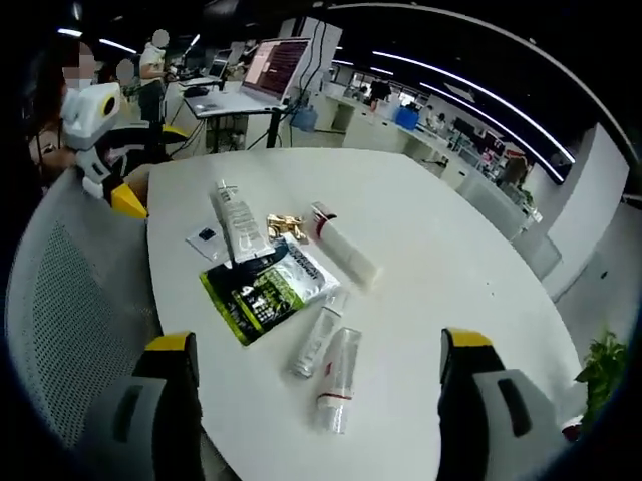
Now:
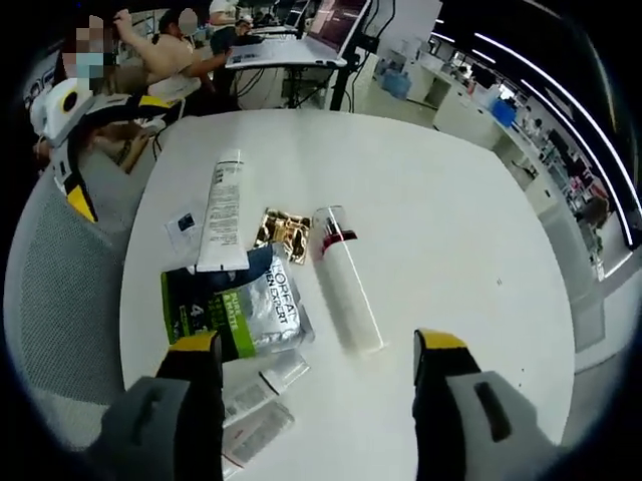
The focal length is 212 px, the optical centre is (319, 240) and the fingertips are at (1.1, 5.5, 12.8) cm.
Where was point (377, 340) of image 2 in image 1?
[375, 268]
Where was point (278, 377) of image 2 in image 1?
[336, 304]
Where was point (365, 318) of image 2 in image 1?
[362, 259]
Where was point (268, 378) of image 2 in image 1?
[331, 307]
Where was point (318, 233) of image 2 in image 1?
[310, 224]
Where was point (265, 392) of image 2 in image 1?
[332, 317]
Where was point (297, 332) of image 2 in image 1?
[326, 282]
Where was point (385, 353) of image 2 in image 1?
[384, 277]
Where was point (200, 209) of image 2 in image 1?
[214, 224]
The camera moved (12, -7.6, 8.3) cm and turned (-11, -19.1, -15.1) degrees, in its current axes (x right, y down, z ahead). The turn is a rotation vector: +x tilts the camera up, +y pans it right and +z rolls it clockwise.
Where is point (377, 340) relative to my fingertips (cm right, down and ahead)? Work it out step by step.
Match in image 1: (375, 268)
Lens distortion: too large to triangulate
Depth ≈ 18.8 cm
Right of the camera ≈ 5.8 cm
Down from the camera ≈ 10.0 cm
Offset = (right, down, depth) - fingertips = (5.8, 10.0, 18.8) - (1.1, 5.5, 12.8) = (4.7, 4.5, 6.0) cm
If I closed now, would that point be between the fingertips? no
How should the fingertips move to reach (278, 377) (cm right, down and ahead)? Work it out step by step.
Match in image 1: (336, 304)
Lens distortion: large, but it mostly cancels out here
With the camera's turn undone = (336, 304) rotated by (11, 19.1, 15.1) degrees = (396, 276)
Disparity in x = 396 - 278 = 118 px
Pixels from centre = 396 - 319 = 77 px
Depth = (focal length · move right - pixels from centre · move ahead) / disparity = (212 · 12 - 77 · 8.3) / 118 = (2544 - 639.1) / 118 = 1904.9 / 118 = 16.1 cm
Right of the camera ≈ -3.7 cm
Down from the camera ≈ 12.5 cm
Offset = (right, down, depth) - fingertips = (-3.7, 12.5, 16.1) - (1.1, 5.5, 12.8) = (-4.8, 7.0, 3.3) cm
If I closed now, would that point be between the fingertips? no
